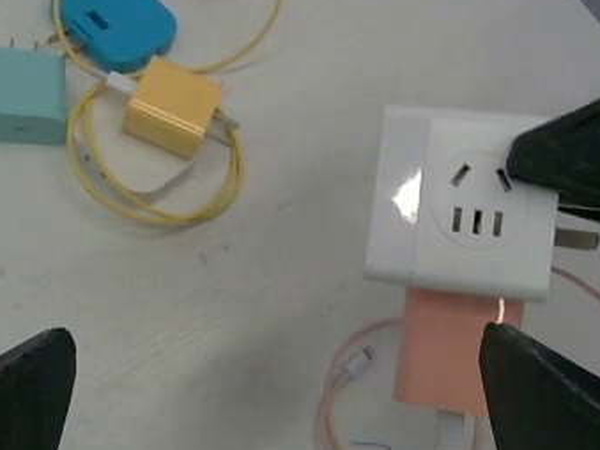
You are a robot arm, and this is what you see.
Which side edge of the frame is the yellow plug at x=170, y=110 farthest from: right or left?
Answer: Right
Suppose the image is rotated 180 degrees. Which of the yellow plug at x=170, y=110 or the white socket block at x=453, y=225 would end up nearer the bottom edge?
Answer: The yellow plug
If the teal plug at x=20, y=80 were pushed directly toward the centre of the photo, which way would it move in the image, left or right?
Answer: Right
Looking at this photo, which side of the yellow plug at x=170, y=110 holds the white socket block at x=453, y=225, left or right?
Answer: Right
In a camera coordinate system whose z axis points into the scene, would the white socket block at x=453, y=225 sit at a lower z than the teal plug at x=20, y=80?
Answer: Yes
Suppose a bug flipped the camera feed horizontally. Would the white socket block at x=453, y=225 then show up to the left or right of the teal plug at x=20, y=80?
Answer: Left
